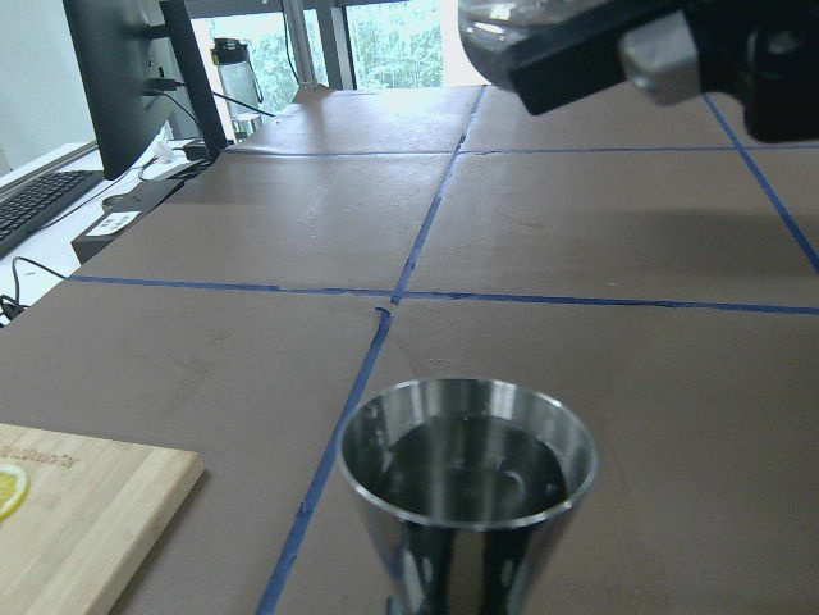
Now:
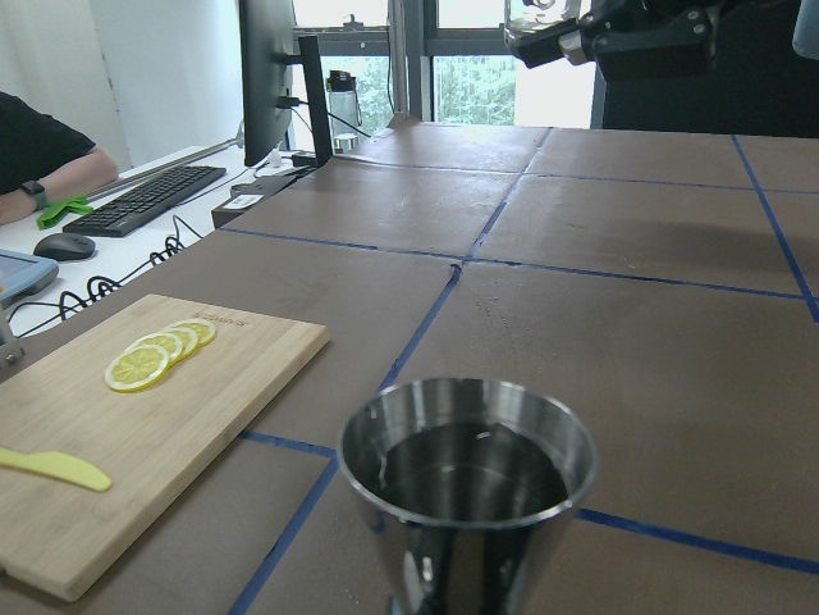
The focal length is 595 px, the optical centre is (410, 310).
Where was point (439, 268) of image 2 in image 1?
[361, 314]
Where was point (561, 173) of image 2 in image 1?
[503, 147]
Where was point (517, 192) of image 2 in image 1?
[454, 181]
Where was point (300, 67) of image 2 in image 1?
[167, 40]
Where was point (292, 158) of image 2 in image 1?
[184, 149]
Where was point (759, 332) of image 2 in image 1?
[800, 381]
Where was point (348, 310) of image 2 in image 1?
[236, 405]
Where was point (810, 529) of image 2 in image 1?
out of view
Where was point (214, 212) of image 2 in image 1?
[75, 242]
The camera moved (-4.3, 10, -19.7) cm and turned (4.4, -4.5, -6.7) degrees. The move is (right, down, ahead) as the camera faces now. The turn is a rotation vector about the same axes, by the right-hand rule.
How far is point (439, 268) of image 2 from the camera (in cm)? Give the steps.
Same point in image 1: (361, 314)
Lens distortion: small
Corrected for the turn = (361, 314) rotated by (-4.4, 4.5, 6.7) degrees = (405, 357)
Shift in y = 357 − 268 = 89 px
Pixels from centre = 357 − 310 = 47 px
Depth = (focal length × move down − pixels from centre × move ahead) ÷ shift = (595 × 10 − 47 × (-19.7)) ÷ 89 = (5950 − (-925.9)) ÷ 89 = 6875.9 ÷ 89 = 77.3 cm
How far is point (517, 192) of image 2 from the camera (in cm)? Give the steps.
Same point in image 1: (454, 181)
Lens distortion: small
Corrected for the turn = (454, 181) rotated by (-4.4, 4.5, 6.7) degrees = (512, 236)
Shift in y = 236 − 192 = 44 px
Pixels from centre = 236 − 310 = -74 px
Depth = (focal length × move down − pixels from centre × move ahead) ÷ shift = (595 × 10 − (-74) × (-19.7)) ÷ 44 = (5950 − 1457.8) ÷ 44 = 4492.2 ÷ 44 = 102.1 cm
